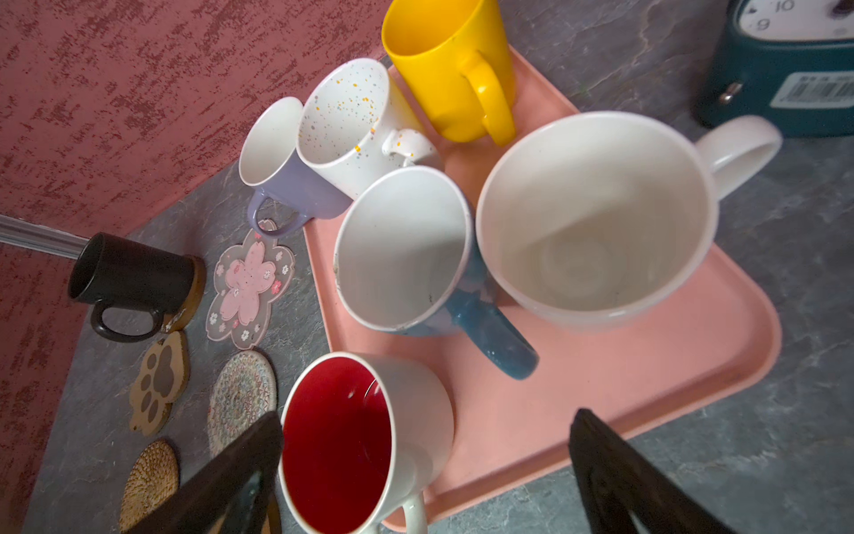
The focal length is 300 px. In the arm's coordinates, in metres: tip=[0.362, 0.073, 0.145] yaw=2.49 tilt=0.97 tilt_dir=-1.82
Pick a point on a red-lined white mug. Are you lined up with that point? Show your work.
Red-lined white mug: at (341, 444)
Going straight down, the gripper lands at: (513, 409)
Error right in the image ≈ -0.113 m
Error up in the image ≈ -0.021 m
Image right, in the arm's axes = (cos(yaw), sin(yaw)) = (cos(2.49), sin(2.49)) = (-0.795, 0.606)
Image up, in the arm's axes = (-sin(yaw), cos(yaw)) = (-0.606, -0.795)
Move = error right * image right + error up * image up = -0.113 * (-0.795, 0.606) + (-0.021) * (-0.606, -0.795) = (0.103, -0.052) m
New position = tip + move = (0.362, 0.073) + (0.103, -0.052) = (0.465, 0.021) m
Length of the move = sqrt(0.103^2 + (-0.052)^2) = 0.115 m
Lined up (within 0.02 m)? 0.115 >= 0.02, so no
